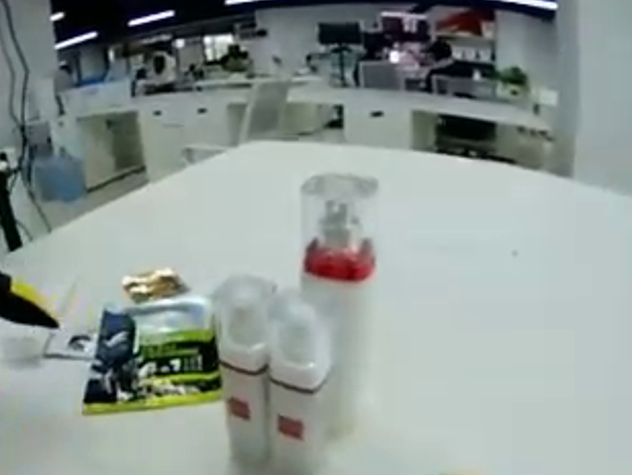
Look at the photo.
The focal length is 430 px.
1. How far away from the viewer does point (540, 78) sit?
529 cm
2. Distance of point (332, 31) from the lens?
525 cm
3. Give the depth of point (448, 146) relative to the camera.
318 cm
4. How far off is point (500, 263) from whoever took this picture?
52 cm
